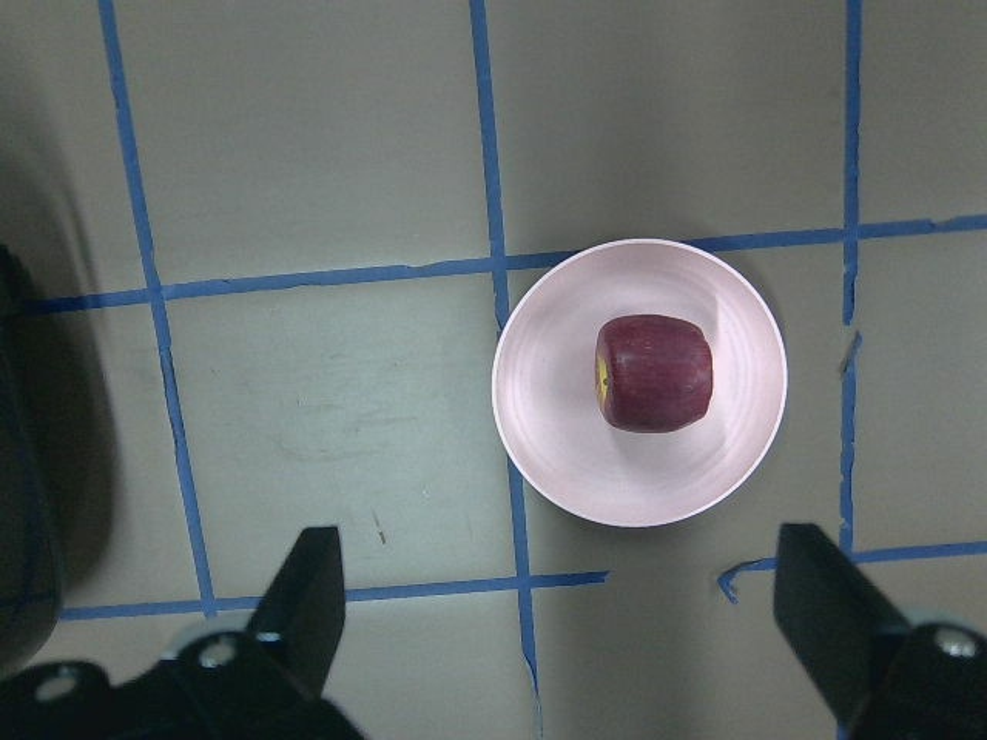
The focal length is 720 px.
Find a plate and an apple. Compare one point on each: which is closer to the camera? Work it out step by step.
Plate: pixel (611, 477), depth ≈ 51.6 cm
Apple: pixel (653, 358), depth ≈ 42.7 cm
Depths: 42.7 < 51.6
Answer: apple
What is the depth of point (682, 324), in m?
0.446
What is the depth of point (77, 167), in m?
0.485
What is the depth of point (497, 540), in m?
0.535
